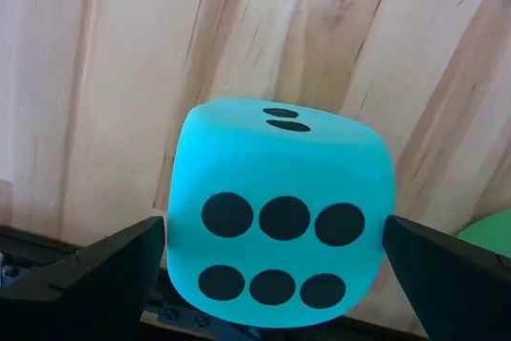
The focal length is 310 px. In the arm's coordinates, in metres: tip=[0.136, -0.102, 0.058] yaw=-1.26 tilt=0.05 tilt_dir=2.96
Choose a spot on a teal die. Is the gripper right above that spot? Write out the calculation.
Teal die: at (278, 213)
Spot straight below the gripper: (276, 226)
Error right in the image ≈ 0.000 m
Error up in the image ≈ 0.010 m
Image right, in the arm's axes = (cos(yaw), sin(yaw)) = (cos(-1.26), sin(-1.26)) = (0.306, -0.952)
Image up, in the arm's axes = (-sin(yaw), cos(yaw)) = (0.952, 0.306)
Move = error right × image right + error up × image up = 0.000 × (0.306, -0.952) + 0.010 × (0.952, 0.306) = (0.010, 0.003) m
New position = tip + move = (0.136, -0.102) + (0.010, 0.003) = (0.146, -0.099) m
Length of the move = √(0.010² + 0.003²) = 0.010 m
Lined up (within 0.02 m)? 0.010 < 0.02, so yes
